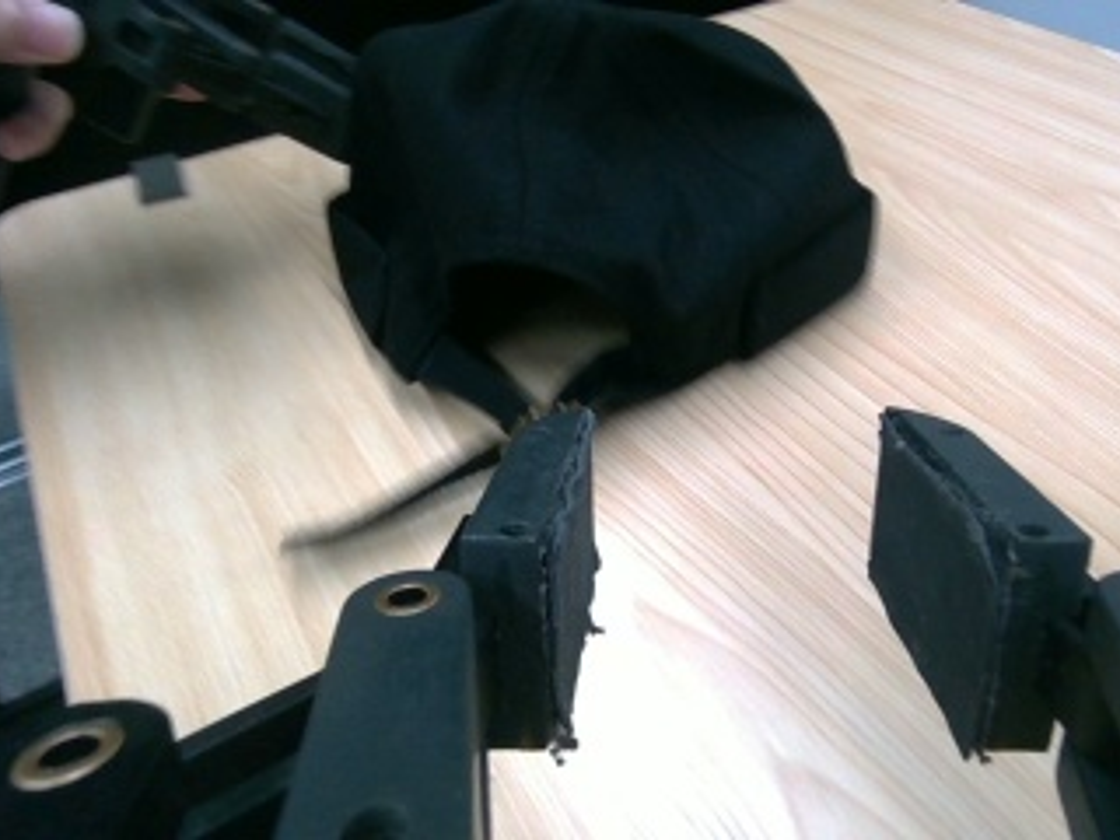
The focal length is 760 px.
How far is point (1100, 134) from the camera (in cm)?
39.0
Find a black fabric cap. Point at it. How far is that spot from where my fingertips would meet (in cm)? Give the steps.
Where the fingertips would meet: at (730, 478), depth ≈ 11.2 cm
Black fabric cap: at (596, 148), depth ≈ 23.5 cm
Forward = object depth - fingertip depth = 23.5 - 11.2 = 12.3 cm
Right of the fingertips ≈ -3.1 cm
Down from the fingertips ≈ -9.3 cm
Straight-line distance = sqrt(forward^2 + right^2 + down^2) = sqrt(12.3^2 + (-3.1)^2 + (-9.3)^2) = 15.7 cm
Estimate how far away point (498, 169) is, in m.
0.224
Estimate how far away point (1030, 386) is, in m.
0.258
